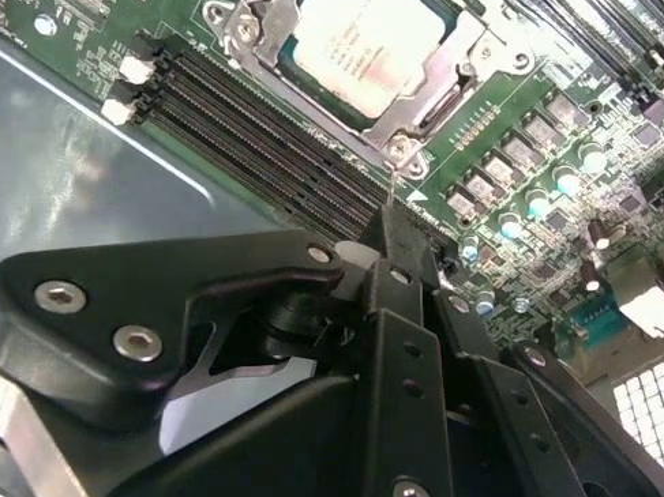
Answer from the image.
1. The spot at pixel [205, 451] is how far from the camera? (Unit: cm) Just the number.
6.7
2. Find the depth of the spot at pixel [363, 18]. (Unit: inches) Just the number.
7.2
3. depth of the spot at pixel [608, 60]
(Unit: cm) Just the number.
17.9
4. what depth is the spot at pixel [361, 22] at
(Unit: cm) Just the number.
18.3
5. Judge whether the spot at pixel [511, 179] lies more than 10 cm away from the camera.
yes
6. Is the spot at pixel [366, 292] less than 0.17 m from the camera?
yes
